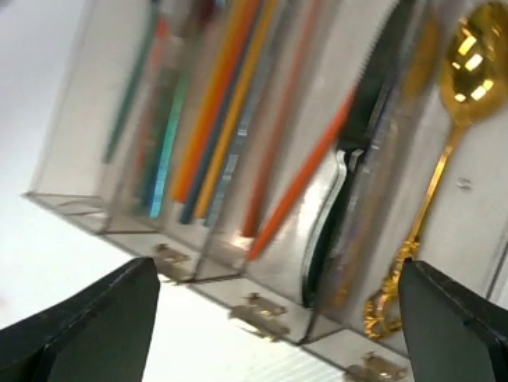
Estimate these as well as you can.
Sideways move to line up with the gold spoon at pixel (x=459, y=128), please. [cm] Reply in plain English. -> Best guess: 10.7 cm to the right.
How far forward of the tool tip is the gold spoon at pixel (x=459, y=128), along the tool axis? [cm] Reply in plain English. -> About 15.7 cm along the axis.
